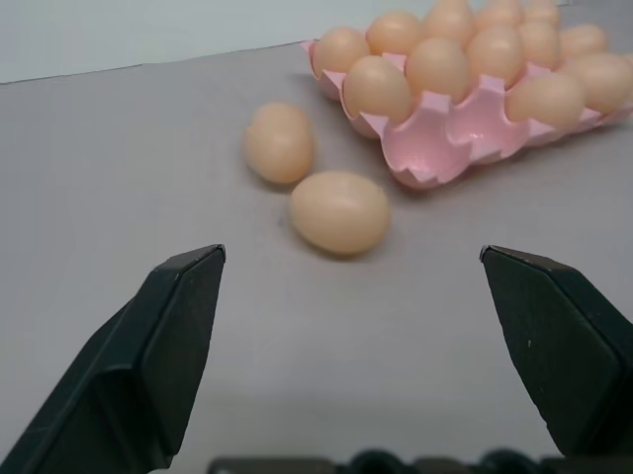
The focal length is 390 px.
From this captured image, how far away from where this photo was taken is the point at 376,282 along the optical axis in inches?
7.58

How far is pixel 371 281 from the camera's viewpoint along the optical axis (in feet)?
0.632

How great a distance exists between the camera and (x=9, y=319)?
160mm

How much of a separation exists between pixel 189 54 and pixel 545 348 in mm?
305

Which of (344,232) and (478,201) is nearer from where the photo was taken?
(344,232)

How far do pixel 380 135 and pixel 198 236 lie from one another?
0.111m

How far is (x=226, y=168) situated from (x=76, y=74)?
13.8 centimetres

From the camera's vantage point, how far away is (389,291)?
0.190 metres

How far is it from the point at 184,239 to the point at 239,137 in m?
0.083

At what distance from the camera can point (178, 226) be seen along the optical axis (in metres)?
0.198

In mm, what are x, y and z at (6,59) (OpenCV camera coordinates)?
(-210, -122, 260)

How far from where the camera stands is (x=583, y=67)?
0.248 meters

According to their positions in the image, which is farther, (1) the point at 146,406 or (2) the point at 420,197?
(2) the point at 420,197

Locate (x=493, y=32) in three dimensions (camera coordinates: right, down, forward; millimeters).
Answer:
(117, -139, 257)

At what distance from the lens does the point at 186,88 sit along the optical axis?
0.268 m

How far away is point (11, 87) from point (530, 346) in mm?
317

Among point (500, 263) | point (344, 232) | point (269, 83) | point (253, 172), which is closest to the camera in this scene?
point (500, 263)

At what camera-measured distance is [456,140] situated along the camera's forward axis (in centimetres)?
24.0

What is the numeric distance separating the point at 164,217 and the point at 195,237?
2.1 cm

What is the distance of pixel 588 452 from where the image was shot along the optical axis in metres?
0.064

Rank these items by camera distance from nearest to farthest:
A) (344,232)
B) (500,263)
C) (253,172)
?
(500,263)
(344,232)
(253,172)

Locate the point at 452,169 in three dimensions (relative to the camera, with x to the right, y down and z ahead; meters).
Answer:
(0.076, -0.039, 0.217)

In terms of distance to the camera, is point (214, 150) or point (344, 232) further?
point (214, 150)
